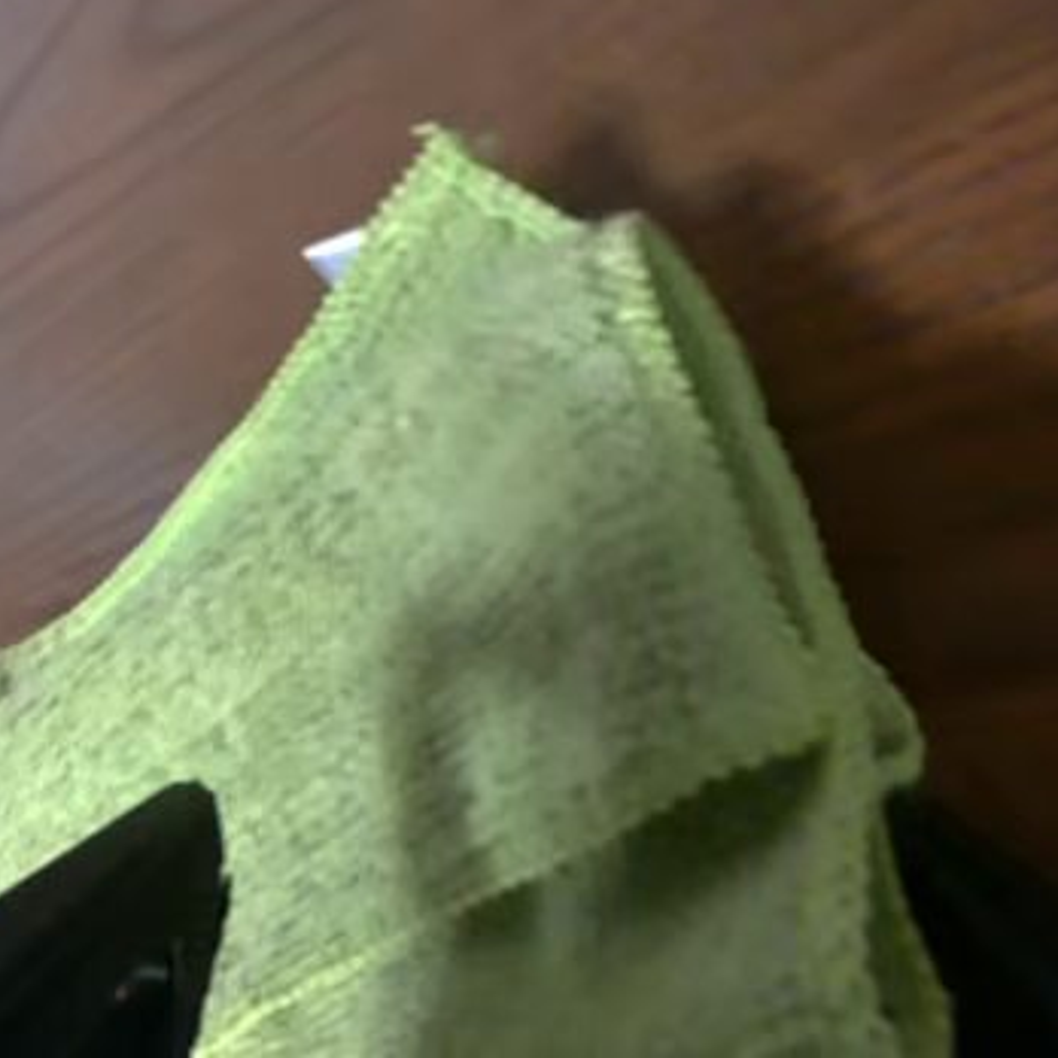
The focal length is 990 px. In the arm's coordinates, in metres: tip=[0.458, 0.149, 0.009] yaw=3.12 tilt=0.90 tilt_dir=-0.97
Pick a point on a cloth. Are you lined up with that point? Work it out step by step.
Cloth: pixel (469, 627)
Going straight down, the gripper lands at: (581, 863)
Offset right in the image ≈ -0.017 m
Offset up in the image ≈ 0.025 m
Image right, in the arm's axes = (cos(yaw), sin(yaw)) = (cos(3.12), sin(3.12)) = (-1.000, 0.022)
Image up, in the arm's axes = (-sin(yaw), cos(yaw)) = (-0.022, -1.000)
Move = offset right * image right + offset up * image up = -0.017 * (-1.000, 0.022) + 0.025 * (-0.022, -1.000) = (0.016, -0.025) m
Target = tip + move = (0.458, 0.149) + (0.016, -0.025) = (0.474, 0.124) m
Distance to move = sqrt(0.016^2 + (-0.025)^2) = 0.030 m
Lined up (within 0.02 m)? 0.030 >= 0.02, so no
